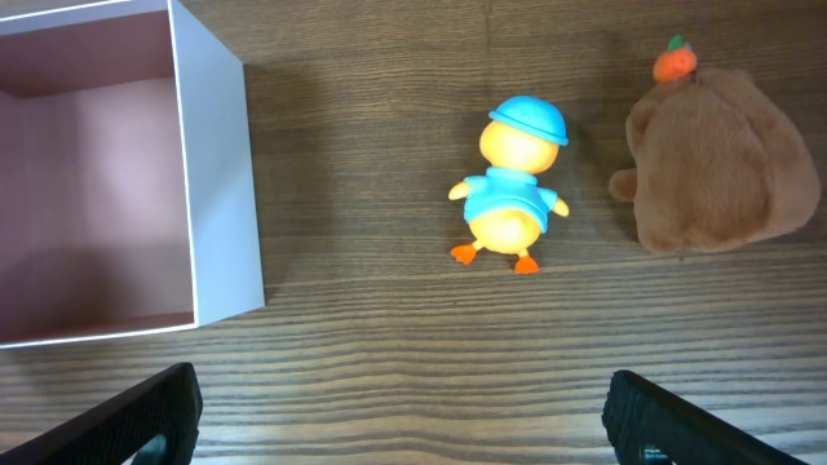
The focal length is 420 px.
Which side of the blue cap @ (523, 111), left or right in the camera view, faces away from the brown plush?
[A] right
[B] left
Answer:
[B] left
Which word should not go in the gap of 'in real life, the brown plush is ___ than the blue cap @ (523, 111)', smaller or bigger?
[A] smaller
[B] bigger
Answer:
[A] smaller
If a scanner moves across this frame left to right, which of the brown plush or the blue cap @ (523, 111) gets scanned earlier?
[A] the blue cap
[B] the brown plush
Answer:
[A] the blue cap
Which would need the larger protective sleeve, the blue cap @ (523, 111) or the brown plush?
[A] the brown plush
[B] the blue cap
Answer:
[A] the brown plush
